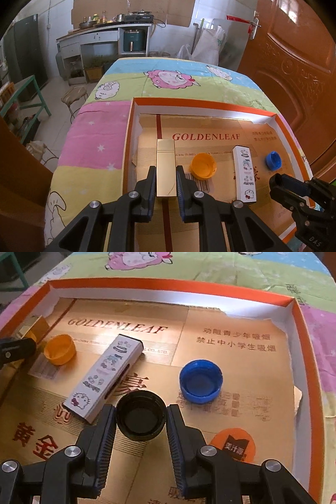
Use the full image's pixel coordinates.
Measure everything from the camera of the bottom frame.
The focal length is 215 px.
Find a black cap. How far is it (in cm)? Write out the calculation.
Location: (142, 418)
Opposite edges: (142, 390), (142, 441)
Span in pixels = 441 - 390 = 51 px
Real span: about 3.0 cm
Depth = focal length * real span / span in pixels = 215 * 3.0 / 51 = 12.6 cm
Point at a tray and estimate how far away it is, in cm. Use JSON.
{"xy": [307, 339], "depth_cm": 13.6}
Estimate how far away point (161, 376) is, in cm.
16.5
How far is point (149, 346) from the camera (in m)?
0.190
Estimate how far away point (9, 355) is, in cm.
15.9
